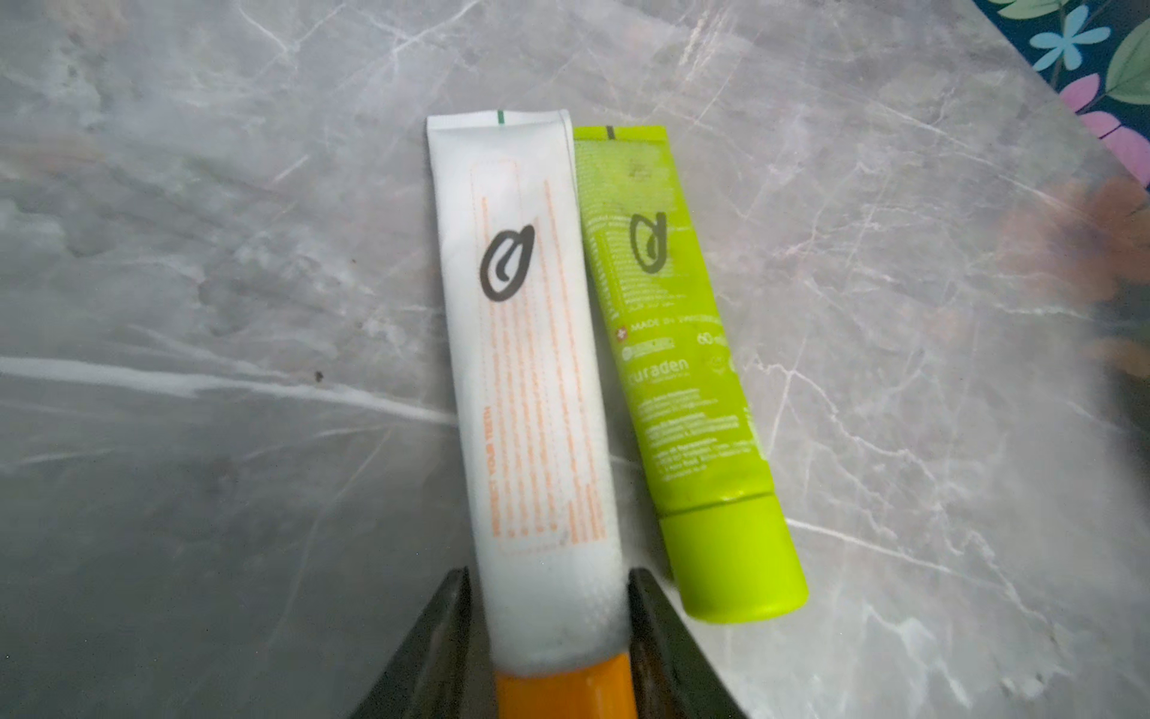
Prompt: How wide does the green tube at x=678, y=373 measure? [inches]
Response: Roughly 1.2in.

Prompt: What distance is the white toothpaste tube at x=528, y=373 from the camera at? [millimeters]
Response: Somewhere near 94mm.

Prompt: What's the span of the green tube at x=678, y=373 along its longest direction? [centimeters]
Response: Maybe 13.6cm.

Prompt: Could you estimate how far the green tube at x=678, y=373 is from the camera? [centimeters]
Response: About 9.9cm from the camera.

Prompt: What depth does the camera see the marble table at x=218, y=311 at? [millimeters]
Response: Maybe 103mm.

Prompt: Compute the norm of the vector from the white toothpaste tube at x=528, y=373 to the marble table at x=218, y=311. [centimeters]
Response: 8.2cm or so.

